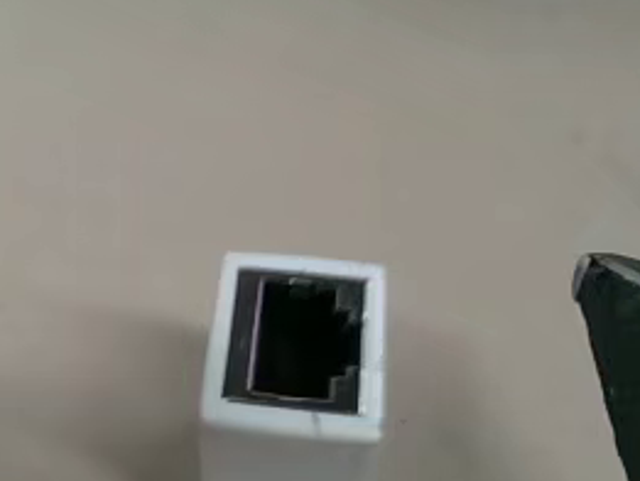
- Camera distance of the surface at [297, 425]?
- approx. 3.7 inches
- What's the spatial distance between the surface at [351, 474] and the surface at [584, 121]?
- approx. 3.1 inches
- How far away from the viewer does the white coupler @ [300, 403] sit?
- approx. 3.7 inches
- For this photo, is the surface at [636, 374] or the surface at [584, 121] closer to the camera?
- the surface at [636, 374]
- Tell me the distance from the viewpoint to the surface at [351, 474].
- approx. 3.8 inches
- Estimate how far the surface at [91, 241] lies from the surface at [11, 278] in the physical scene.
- approx. 0.5 inches
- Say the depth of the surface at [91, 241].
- approx. 5.3 inches
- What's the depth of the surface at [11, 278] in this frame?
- approx. 5.1 inches
